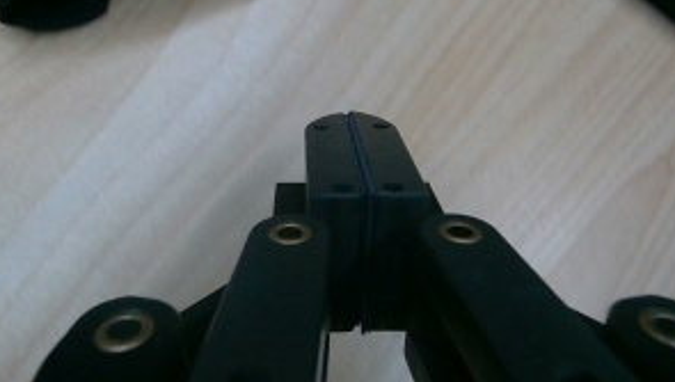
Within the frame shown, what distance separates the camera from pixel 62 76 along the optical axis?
0.420 ft

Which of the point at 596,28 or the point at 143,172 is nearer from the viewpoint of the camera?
the point at 143,172

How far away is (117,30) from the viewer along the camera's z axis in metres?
0.135

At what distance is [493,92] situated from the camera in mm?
145

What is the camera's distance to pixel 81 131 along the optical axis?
0.407 ft

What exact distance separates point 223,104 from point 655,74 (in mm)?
132

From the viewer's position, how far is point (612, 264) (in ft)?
0.436

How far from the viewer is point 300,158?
0.130 m

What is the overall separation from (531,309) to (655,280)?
94mm

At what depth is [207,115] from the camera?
0.130m

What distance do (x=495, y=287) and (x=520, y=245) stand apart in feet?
0.233

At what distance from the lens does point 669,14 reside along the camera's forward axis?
16.4cm

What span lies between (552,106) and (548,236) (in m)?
0.040

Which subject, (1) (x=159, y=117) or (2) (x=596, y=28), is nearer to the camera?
(1) (x=159, y=117)

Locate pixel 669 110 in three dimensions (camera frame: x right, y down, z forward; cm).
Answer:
(10.0, -2.4, 15.2)

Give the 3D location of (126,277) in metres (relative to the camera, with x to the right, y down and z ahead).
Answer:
(-0.049, 0.020, 0.115)

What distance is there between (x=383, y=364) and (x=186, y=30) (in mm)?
103

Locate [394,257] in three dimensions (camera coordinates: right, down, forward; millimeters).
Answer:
(10, 11, 86)

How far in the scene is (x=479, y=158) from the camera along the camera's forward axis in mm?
138
